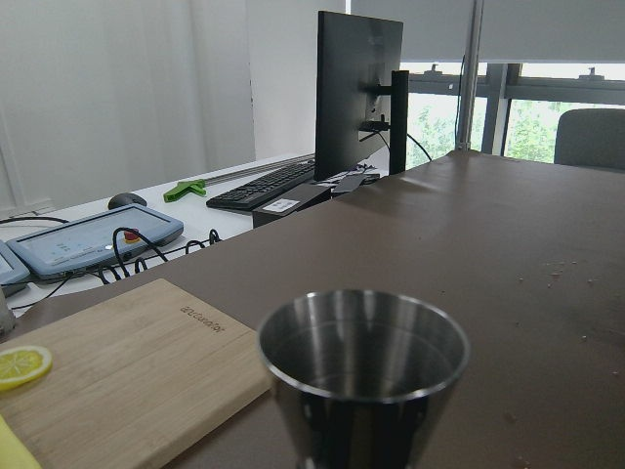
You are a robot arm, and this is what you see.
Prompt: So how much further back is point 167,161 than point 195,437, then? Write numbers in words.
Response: two hundred thirty-seven centimetres

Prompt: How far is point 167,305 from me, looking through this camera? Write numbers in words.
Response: fifty-two centimetres

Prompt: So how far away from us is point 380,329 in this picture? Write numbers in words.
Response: seventeen centimetres

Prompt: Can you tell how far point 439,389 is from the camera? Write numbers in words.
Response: thirteen centimetres

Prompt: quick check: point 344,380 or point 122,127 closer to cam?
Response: point 344,380

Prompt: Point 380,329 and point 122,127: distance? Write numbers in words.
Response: two hundred sixty-seven centimetres

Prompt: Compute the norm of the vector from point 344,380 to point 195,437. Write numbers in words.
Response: twenty-four centimetres

